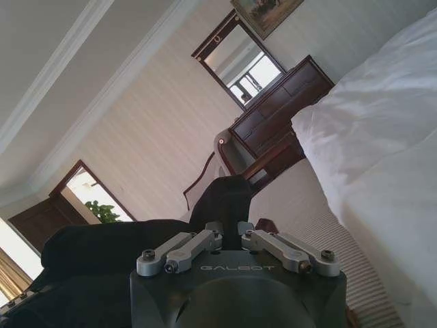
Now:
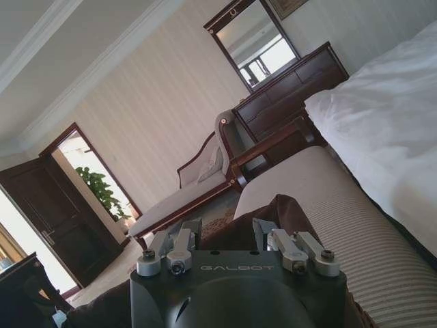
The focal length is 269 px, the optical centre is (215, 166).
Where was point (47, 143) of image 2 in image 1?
[56, 183]
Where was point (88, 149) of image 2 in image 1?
[94, 182]
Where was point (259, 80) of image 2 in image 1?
[252, 95]
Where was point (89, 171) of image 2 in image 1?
[98, 204]
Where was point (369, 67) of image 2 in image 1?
[342, 84]
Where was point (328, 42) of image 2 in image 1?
[309, 55]
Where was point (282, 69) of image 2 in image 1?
[270, 85]
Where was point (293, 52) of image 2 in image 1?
[278, 67]
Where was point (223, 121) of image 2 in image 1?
[221, 141]
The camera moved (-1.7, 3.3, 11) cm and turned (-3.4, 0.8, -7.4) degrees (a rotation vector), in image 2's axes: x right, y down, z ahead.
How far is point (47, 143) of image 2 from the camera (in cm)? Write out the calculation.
In image 1: (56, 183)
Lens distortion: small
Without the rotation = (56, 183) rotated by (3.4, -0.8, 7.4) degrees = (51, 146)
Shift in x = 51 - 47 = 4 px, too small to triangulate
Depth by eye ≈ 406.3 cm
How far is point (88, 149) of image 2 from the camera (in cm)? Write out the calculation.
In image 1: (94, 182)
Lens distortion: small
Without the rotation = (94, 182) rotated by (3.4, -0.8, 7.4) degrees = (89, 150)
Shift in x = 89 - 88 = 1 px, too small to triangulate
Depth by eye ≈ 409.8 cm
